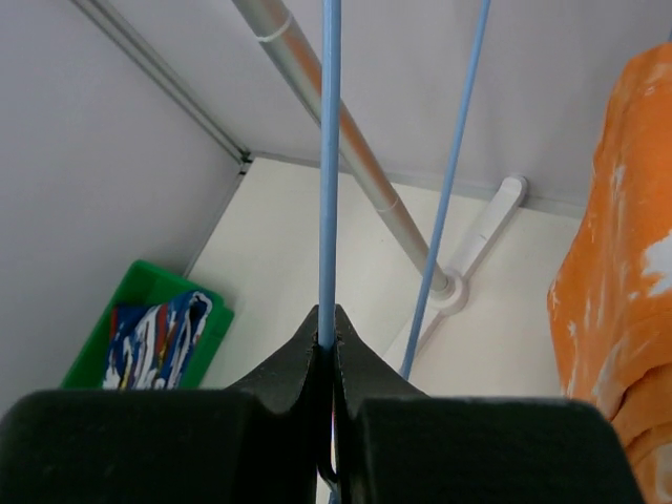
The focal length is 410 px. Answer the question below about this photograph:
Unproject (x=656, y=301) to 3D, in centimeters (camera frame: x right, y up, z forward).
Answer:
(12.9, -1.9, 16.3)

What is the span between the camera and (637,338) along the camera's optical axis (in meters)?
0.165

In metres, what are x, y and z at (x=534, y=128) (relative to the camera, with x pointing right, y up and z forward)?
(0.223, 0.142, 0.458)

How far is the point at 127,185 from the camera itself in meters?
0.711

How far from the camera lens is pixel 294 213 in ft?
2.386

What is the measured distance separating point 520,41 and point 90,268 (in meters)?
0.706

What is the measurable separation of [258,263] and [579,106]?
51.3 centimetres

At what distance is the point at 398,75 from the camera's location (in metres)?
0.472

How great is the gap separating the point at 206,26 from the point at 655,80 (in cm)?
51.2

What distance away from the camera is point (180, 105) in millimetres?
745

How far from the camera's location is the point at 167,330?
624 millimetres

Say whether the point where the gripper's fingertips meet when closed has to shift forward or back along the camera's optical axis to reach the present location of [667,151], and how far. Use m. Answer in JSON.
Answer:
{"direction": "forward", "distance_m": 0.048}

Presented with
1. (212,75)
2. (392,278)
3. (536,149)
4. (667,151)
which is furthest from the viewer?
(212,75)

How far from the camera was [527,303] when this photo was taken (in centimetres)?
50.6

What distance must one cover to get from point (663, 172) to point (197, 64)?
2.079 ft

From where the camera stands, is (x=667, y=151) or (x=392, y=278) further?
(x=392, y=278)

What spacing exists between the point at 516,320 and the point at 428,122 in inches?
10.71

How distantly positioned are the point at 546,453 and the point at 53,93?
74.0cm

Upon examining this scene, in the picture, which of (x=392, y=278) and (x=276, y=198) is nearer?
(x=392, y=278)

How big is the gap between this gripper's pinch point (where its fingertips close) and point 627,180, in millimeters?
173

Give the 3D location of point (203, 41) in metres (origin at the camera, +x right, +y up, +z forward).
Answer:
(-0.186, 0.300, 0.572)

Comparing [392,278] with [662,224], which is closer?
[662,224]

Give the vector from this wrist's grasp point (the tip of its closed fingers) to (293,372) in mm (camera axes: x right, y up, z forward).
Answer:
(-5, -4, -62)

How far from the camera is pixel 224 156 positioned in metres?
0.859

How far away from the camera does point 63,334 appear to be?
68.9 cm

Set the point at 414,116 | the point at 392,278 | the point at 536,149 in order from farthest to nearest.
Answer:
the point at 392,278, the point at 414,116, the point at 536,149

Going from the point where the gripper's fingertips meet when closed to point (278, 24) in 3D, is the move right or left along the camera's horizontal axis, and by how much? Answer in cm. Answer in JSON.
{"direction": "left", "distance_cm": 2.3}
